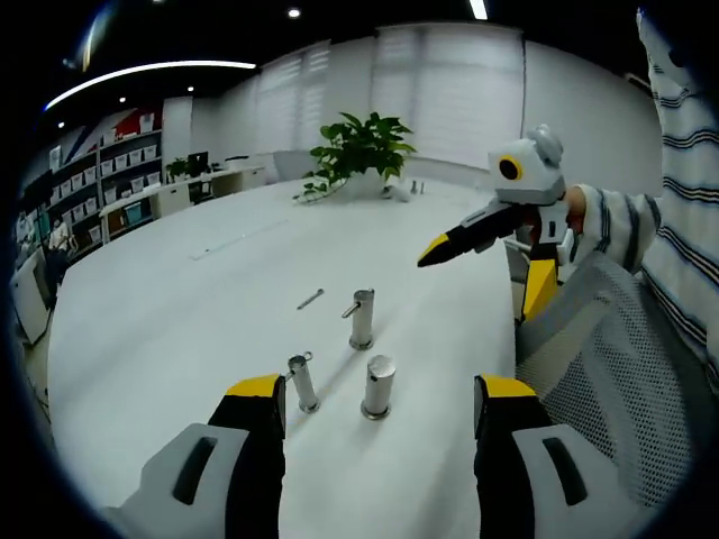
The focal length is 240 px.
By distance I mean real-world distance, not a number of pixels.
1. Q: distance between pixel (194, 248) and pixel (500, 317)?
0.630 m.
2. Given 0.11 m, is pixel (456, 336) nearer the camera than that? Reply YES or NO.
NO.
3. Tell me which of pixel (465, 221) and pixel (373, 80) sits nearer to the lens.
Pixel (465, 221).
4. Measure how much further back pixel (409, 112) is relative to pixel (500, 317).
1.828 m.
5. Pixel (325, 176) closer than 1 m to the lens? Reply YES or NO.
YES.
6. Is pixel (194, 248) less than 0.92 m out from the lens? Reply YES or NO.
YES.
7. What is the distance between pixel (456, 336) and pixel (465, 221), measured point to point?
0.140 m.
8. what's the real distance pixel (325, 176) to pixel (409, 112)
2.000 m.
